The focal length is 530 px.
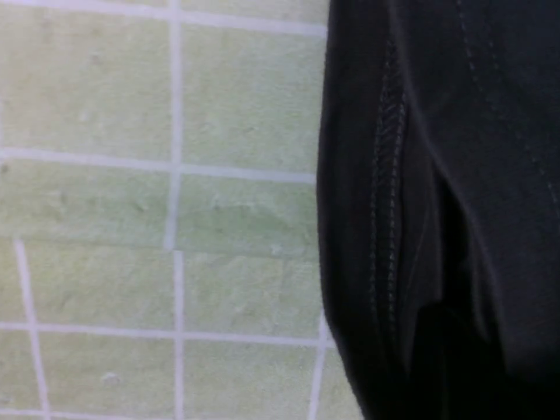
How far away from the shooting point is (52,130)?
13.9cm

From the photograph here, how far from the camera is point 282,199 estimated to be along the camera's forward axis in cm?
15.1

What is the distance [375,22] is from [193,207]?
7.0cm

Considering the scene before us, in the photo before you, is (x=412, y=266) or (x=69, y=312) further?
(x=69, y=312)

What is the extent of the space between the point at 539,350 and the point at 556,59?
0.211 ft

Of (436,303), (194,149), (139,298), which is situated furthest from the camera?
(139,298)

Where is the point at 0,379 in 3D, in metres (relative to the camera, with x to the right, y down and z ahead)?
(-0.097, 0.059, 0.181)

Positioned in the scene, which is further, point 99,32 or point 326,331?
point 326,331

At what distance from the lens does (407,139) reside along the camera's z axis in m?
0.119

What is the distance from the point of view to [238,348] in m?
0.176

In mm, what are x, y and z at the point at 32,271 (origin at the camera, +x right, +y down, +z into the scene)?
(-76, 19, 161)

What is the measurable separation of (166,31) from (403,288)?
8.5 centimetres

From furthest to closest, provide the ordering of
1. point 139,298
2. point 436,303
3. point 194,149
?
1. point 139,298
2. point 194,149
3. point 436,303

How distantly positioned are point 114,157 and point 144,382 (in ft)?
0.278

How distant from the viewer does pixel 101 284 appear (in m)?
0.164

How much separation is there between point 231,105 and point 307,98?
20 millimetres

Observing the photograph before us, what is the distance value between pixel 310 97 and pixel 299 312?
0.230 feet

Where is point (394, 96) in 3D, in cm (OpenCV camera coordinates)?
(2.5, -2.5, 11.9)

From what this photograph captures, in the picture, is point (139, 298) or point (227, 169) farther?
point (139, 298)

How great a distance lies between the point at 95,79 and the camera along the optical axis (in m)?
0.133

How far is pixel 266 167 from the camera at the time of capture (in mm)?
146

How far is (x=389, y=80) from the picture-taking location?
119mm

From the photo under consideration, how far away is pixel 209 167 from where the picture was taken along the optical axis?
14.5 centimetres
